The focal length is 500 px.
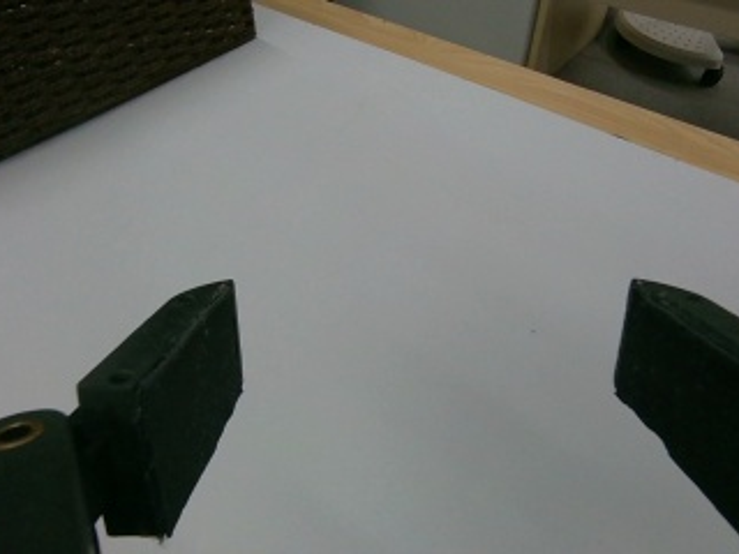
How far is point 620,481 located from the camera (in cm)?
23.0

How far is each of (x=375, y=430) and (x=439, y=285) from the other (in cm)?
10.2

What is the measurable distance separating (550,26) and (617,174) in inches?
51.15

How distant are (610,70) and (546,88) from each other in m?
1.444

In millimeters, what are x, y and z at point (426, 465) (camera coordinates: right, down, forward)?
(27, 90, 239)

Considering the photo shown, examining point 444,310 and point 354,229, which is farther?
point 354,229

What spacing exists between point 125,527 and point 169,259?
281mm

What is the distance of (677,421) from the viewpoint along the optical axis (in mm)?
80

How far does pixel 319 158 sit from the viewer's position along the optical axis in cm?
39.9

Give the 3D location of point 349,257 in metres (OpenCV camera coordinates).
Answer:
(-0.012, -0.013, 0.328)

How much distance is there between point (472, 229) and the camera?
342 mm

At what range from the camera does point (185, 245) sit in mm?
339

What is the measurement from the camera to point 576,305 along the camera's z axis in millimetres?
298

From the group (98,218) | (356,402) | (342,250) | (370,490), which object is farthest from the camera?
(98,218)

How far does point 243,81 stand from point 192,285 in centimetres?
25.2

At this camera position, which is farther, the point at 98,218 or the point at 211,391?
the point at 98,218

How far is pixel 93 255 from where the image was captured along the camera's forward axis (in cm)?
33.6

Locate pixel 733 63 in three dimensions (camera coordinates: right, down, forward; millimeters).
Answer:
(1260, -741, 1685)

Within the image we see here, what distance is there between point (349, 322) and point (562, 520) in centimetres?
14.8

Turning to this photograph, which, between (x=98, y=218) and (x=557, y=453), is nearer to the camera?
(x=557, y=453)

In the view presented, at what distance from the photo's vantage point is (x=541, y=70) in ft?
5.128

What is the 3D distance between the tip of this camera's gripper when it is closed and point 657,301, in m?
0.046

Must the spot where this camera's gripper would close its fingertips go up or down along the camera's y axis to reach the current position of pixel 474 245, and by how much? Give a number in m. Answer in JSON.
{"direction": "up", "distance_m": 0.027}

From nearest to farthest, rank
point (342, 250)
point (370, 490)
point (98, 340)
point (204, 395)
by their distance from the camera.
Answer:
point (204, 395)
point (370, 490)
point (98, 340)
point (342, 250)

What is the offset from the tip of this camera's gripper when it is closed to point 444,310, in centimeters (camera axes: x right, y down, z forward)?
(3.3, 1.4, 18.7)

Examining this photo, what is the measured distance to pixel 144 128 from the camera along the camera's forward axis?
0.432 m

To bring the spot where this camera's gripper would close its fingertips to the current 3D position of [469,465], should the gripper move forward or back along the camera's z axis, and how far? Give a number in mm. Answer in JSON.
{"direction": "forward", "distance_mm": 126}
